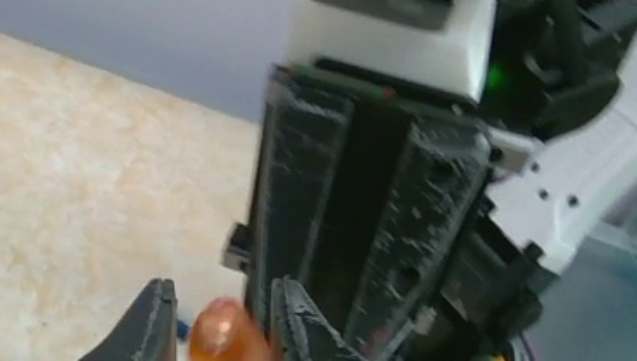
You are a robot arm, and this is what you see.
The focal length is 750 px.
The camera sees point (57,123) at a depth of 0.692m.
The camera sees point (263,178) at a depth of 0.220m.
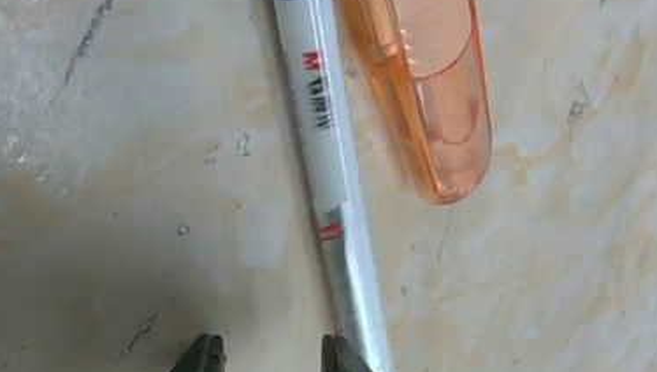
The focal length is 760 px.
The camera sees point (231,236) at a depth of 0.146m.
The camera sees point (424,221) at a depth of 0.186m.
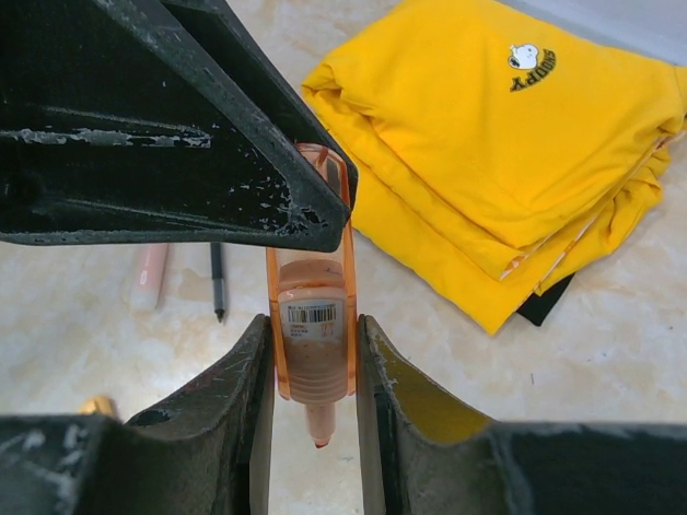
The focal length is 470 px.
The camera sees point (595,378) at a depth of 0.338m.
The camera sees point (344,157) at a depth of 0.124m.
